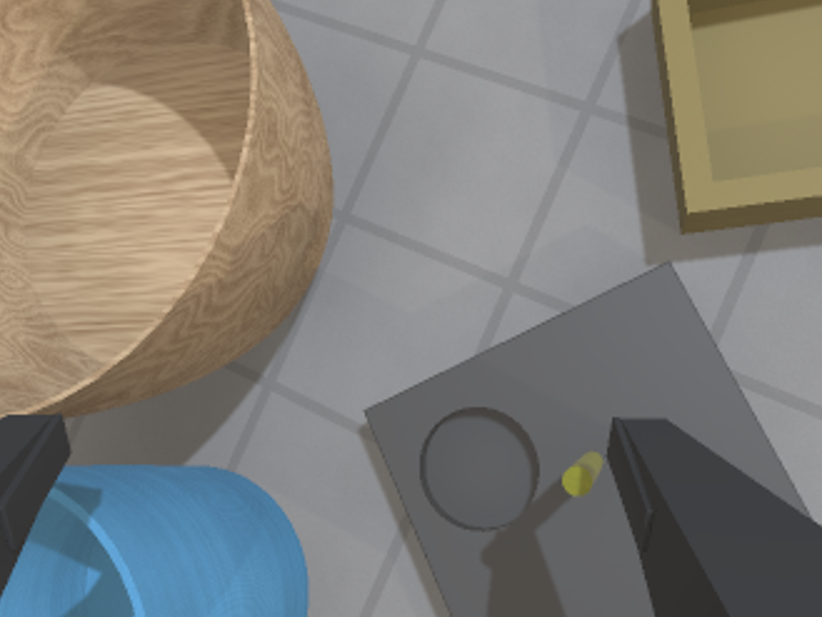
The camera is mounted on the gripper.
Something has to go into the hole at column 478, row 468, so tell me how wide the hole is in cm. ~3.0 cm
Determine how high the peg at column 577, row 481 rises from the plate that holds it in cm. ~5.8 cm
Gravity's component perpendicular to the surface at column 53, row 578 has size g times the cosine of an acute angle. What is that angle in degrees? ~86°
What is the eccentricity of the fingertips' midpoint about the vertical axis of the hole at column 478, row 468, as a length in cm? ~1.3 cm
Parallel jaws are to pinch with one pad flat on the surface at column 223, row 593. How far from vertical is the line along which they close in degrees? ~87°
